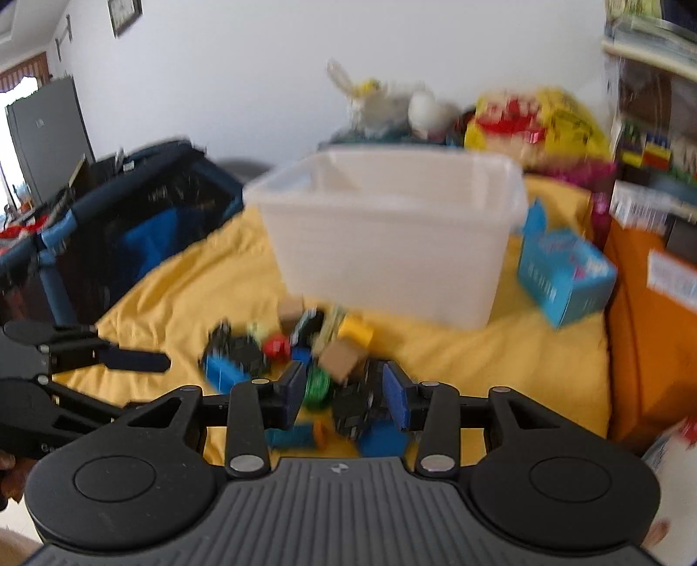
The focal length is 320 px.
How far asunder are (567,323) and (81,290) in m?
0.788

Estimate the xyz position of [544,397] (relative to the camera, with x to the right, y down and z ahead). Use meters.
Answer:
(0.173, 0.091, 0.235)

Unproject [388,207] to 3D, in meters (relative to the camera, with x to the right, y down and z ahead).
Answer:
(0.034, -0.066, 0.246)

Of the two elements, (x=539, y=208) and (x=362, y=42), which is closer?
(x=539, y=208)

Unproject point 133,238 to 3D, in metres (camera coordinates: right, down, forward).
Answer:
(-0.535, -0.137, 0.686)

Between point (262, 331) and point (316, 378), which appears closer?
point (316, 378)

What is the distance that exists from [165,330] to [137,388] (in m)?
0.100

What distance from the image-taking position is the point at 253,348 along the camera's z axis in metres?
0.321

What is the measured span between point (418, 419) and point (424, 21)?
0.785m

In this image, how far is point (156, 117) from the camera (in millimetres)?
1121

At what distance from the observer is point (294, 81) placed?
77.3 centimetres

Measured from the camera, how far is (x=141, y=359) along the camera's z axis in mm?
198

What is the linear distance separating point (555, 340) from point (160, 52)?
1.478 meters

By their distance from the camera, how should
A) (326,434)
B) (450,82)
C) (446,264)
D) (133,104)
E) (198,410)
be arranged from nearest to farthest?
(198,410), (326,434), (446,264), (450,82), (133,104)

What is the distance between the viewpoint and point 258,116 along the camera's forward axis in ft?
2.965

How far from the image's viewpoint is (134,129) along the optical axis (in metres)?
1.262

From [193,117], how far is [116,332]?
100.6cm

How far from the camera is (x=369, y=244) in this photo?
292mm

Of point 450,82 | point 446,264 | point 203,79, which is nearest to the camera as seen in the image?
point 446,264

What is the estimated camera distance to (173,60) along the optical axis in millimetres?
861

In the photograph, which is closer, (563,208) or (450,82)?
(563,208)

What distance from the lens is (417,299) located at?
31.4cm

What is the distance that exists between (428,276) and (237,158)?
1017 millimetres
